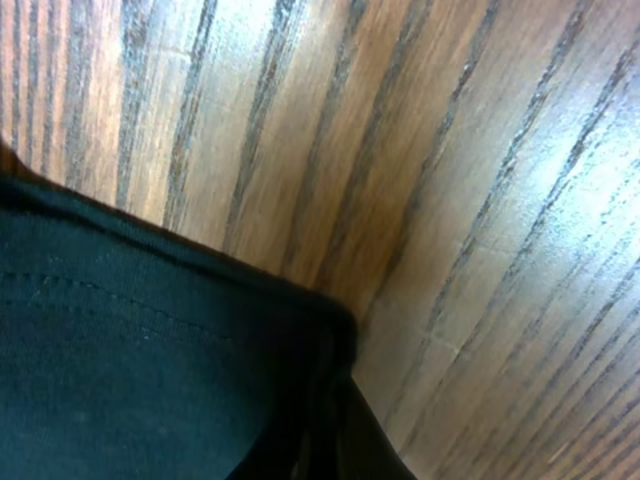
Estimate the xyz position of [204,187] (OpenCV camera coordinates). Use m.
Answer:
(-0.021, -0.010, 0.080)

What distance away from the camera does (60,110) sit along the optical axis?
3.05 inches

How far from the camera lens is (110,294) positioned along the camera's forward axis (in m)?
0.091

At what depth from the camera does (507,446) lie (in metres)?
0.097

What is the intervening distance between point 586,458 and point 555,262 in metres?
0.052

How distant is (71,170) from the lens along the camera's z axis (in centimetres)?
8.2

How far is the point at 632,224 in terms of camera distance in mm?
73

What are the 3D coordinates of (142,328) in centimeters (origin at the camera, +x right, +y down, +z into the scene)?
(-3.8, 1.9, 9.3)

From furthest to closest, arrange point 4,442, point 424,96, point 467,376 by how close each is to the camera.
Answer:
point 4,442, point 467,376, point 424,96

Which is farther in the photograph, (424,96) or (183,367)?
(183,367)

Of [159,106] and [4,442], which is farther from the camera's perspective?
[4,442]

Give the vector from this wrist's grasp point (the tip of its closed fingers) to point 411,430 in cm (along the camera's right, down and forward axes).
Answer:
(2.0, 0.9, 0.4)

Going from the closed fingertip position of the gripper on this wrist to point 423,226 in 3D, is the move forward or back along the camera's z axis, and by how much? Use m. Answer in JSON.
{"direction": "back", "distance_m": 0.017}

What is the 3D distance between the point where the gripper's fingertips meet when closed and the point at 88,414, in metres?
0.058

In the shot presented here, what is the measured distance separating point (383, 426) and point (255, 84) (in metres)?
0.078

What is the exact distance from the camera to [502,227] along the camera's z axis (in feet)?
0.250

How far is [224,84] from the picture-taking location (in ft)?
0.237

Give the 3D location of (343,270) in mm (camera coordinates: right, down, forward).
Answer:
(5, 6, 84)

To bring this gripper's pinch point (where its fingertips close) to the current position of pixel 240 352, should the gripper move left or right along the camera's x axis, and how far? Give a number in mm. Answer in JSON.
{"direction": "left", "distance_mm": 18}

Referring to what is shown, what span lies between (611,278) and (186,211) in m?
0.080

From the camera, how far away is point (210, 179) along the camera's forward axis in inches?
3.12

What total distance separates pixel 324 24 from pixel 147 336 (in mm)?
72

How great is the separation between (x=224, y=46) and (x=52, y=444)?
4.29 inches

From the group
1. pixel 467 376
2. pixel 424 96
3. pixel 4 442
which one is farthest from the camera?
pixel 4 442

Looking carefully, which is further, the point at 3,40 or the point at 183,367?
the point at 183,367

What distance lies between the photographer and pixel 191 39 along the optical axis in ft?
0.229
